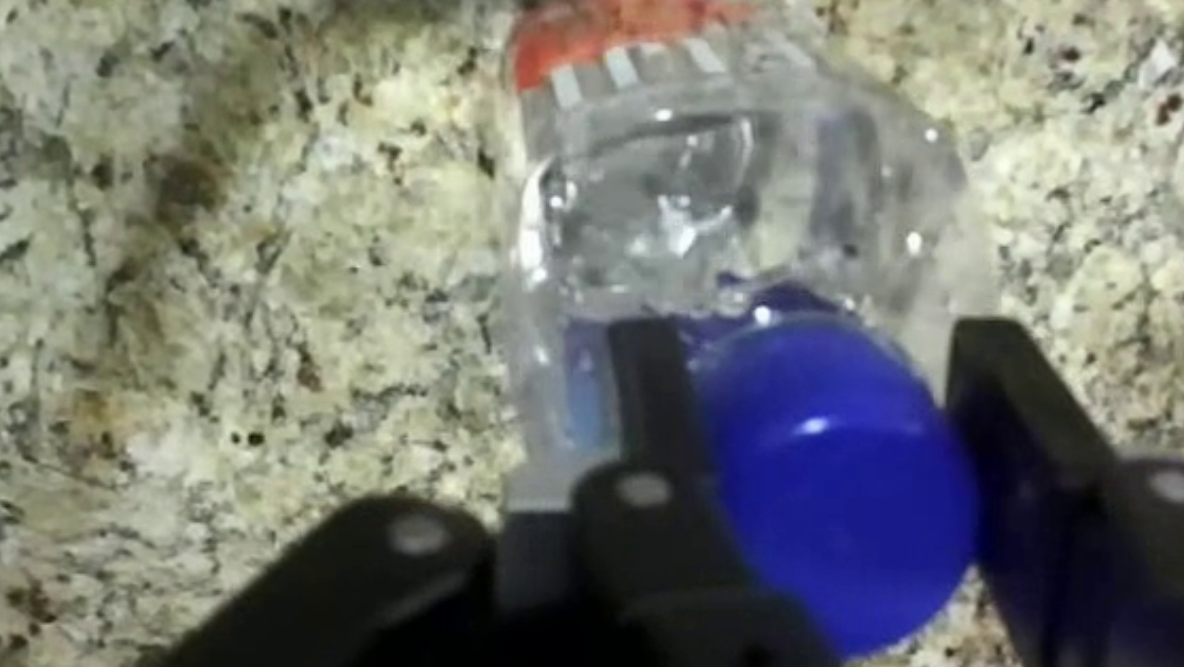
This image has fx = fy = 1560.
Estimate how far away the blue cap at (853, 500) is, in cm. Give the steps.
Actual span ≈ 3.4 cm
Edges: (766, 326), (917, 628)
Span in pixels = √((917 - 766)² + (628 - 326)²) = 338 px
Depth = focal length · actual span / span in pixels = 1560 · 3.4 / 338 = 15.7 cm
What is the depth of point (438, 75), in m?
0.32
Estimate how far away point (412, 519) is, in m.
0.12
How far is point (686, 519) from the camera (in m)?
0.13
